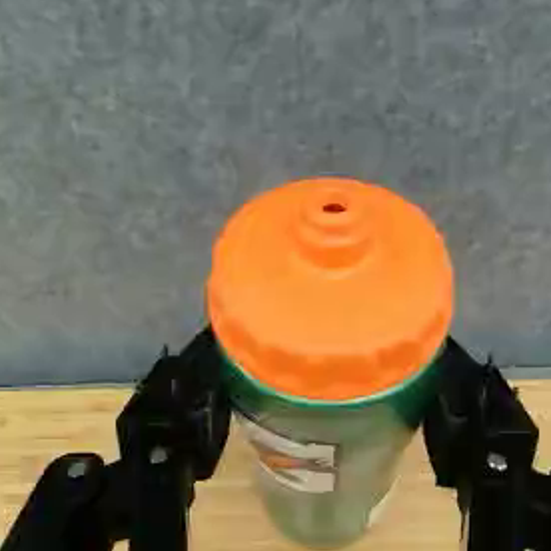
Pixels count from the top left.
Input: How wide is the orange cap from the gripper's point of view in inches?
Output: I'd estimate 2.5 in.
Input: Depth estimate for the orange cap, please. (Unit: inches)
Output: Maybe 4.7 in.
